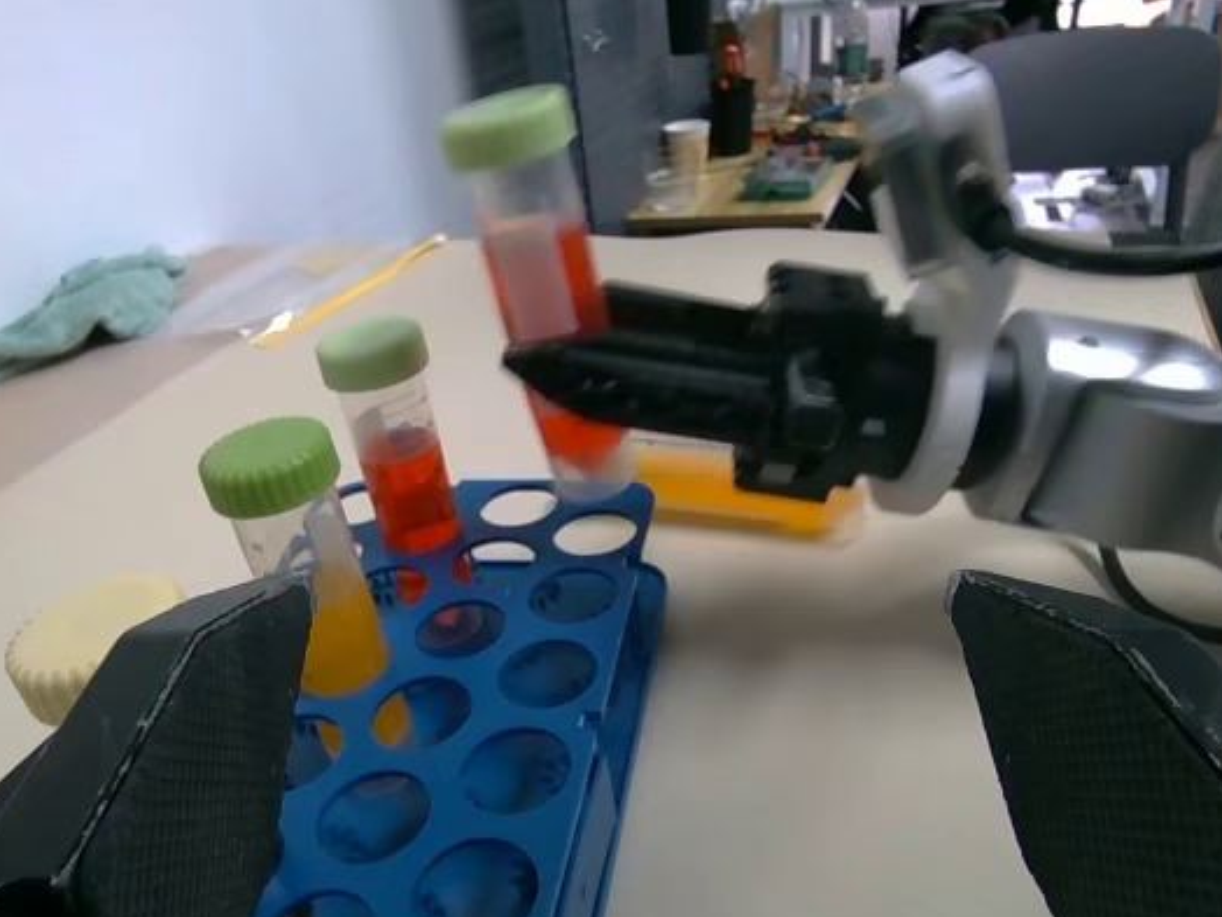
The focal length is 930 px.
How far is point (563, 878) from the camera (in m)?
0.204
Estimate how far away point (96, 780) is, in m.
0.061
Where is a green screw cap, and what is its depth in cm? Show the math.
Location: (371, 355)
Edges: (319, 368), (423, 342)
Size in the image = sqrt((423 - 319)**2 + (368 - 342)**2) = 107 px
True size ~ 3.3 cm
Depth = focal length * true size / size in the image = 930 * 3.3 / 107 = 28.7 cm
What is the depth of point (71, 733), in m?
0.066
